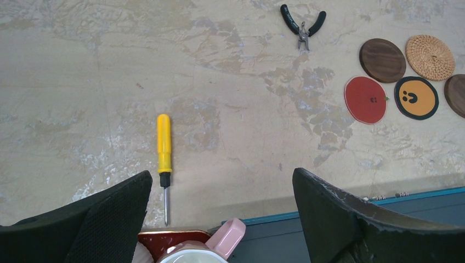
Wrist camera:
- side shift to align with the dark brown coaster @ (383, 63): Right 27.3 centimetres
- the dark brown coaster @ (383, 63) depth: 42.0 centimetres
